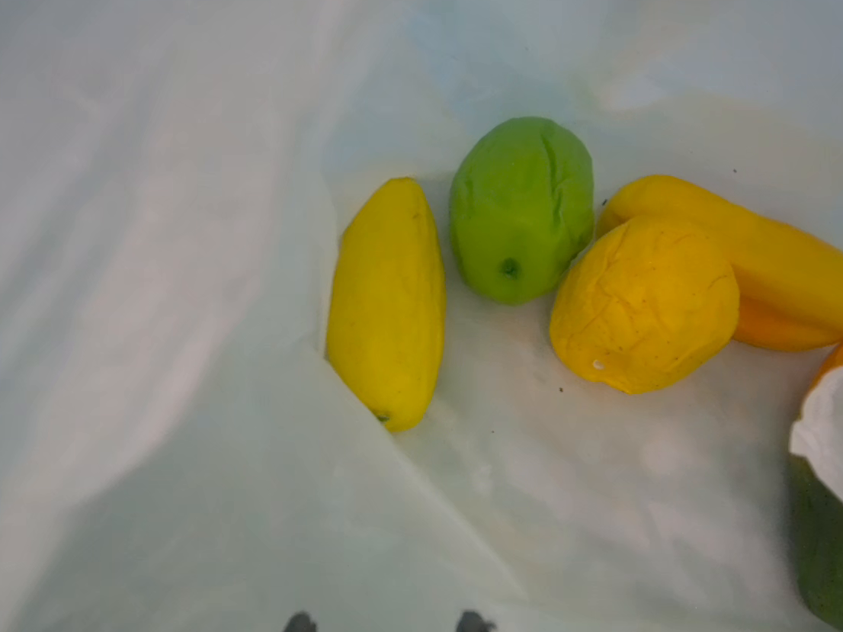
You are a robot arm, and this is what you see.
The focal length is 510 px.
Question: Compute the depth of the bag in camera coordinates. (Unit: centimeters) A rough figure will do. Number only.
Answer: 33

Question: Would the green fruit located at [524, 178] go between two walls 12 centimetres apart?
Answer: Yes.

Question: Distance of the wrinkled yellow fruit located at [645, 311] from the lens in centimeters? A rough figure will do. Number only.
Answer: 20

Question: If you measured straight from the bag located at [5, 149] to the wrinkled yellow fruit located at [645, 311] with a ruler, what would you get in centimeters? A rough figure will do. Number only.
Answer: 38

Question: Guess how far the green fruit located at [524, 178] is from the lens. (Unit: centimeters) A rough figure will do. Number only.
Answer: 23

